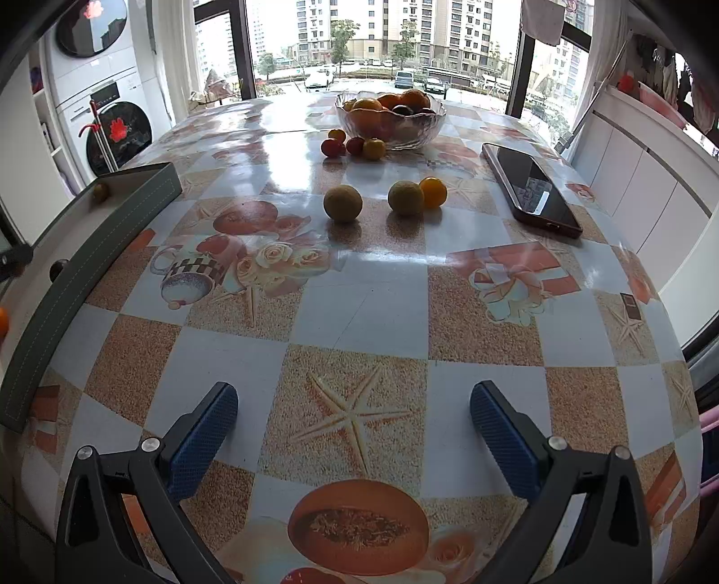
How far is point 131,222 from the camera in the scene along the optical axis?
0.176 meters

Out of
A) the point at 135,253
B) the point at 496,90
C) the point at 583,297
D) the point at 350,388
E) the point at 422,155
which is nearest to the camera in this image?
the point at 350,388

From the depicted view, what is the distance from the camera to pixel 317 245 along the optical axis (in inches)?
6.61

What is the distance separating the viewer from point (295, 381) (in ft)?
0.386

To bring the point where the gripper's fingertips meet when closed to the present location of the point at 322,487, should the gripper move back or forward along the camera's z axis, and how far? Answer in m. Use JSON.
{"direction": "back", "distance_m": 0.038}

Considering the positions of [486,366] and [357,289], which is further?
[357,289]

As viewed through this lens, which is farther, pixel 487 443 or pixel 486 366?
pixel 486 366

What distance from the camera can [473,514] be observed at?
0.263ft

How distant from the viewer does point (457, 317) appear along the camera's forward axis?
0.446ft

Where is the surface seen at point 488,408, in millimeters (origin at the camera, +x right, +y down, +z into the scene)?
(52, 39, 92)

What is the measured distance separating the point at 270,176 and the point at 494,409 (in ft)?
0.807

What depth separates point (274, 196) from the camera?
20.6 cm

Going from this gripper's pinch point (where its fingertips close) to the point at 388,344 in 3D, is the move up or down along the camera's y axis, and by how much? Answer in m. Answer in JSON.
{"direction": "up", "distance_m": 0.019}

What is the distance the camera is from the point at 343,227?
0.178 metres

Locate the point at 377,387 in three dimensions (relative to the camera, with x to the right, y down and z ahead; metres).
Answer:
(0.011, 0.035, 0.116)

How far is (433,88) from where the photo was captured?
219.2cm

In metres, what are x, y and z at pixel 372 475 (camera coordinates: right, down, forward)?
(0.008, 0.066, 0.094)

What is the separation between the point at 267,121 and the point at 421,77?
117.92 inches

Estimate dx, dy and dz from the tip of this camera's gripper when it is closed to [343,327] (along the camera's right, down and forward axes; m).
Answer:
(-0.006, -0.027, 0.004)

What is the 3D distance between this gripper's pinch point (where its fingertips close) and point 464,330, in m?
0.061

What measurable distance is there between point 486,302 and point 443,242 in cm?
5.0

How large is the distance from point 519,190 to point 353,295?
0.629 feet

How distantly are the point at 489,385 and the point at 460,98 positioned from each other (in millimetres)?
3181

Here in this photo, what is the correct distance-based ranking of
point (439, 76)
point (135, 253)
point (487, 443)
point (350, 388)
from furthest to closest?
point (439, 76)
point (135, 253)
point (350, 388)
point (487, 443)

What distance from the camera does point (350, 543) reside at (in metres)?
0.076

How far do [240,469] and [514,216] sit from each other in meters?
0.249
